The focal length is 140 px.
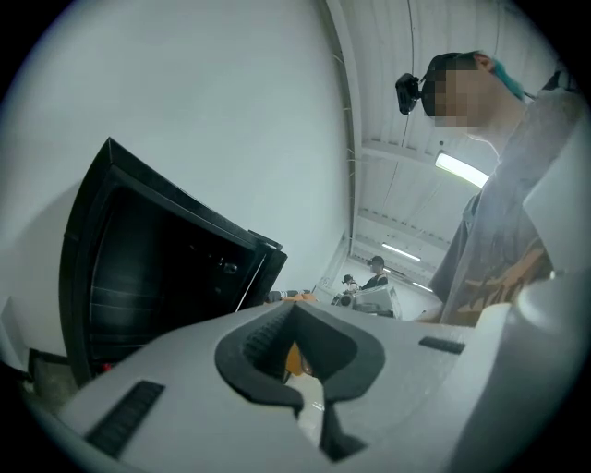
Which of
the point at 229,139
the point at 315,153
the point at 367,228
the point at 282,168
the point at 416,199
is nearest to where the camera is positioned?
the point at 229,139

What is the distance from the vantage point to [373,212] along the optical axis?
307.6 centimetres

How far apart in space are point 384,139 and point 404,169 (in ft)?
1.846

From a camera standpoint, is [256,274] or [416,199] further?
[416,199]

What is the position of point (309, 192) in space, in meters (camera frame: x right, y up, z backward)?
(0.129, 0.396, -1.234)

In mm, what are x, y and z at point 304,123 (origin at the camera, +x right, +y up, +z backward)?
(60, 792, -821)

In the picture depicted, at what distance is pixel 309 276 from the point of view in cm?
214.9

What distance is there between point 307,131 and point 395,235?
3466mm

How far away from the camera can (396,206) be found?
8.010 feet

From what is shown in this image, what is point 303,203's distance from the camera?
3.954 ft

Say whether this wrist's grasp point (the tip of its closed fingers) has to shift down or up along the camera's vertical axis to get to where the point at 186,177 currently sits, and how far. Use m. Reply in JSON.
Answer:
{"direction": "up", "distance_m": 0.260}

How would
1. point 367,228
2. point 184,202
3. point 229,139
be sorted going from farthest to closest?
point 367,228
point 229,139
point 184,202

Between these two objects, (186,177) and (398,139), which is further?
(398,139)

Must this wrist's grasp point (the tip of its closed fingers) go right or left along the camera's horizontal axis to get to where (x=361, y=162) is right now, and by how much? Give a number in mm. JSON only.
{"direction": "right", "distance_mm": 947}

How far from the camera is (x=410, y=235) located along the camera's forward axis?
2.690 m

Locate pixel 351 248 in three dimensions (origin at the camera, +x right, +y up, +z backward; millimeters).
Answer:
(2130, -499, -5108)

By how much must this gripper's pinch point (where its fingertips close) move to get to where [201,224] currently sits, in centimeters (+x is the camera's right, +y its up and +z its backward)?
(-15.8, 7.1, -8.8)

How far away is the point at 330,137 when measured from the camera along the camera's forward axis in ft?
3.932

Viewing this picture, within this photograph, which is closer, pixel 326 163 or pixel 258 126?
pixel 258 126

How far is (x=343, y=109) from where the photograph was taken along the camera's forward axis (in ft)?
4.069

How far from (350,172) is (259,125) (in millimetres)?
1980

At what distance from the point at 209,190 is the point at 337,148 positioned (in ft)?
4.910

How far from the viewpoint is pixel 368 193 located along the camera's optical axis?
257.3 centimetres

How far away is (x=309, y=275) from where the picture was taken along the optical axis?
2.126m

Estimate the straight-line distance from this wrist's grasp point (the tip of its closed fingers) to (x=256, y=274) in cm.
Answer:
27.3

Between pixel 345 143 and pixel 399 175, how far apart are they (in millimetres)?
1028

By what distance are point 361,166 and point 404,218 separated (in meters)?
1.606
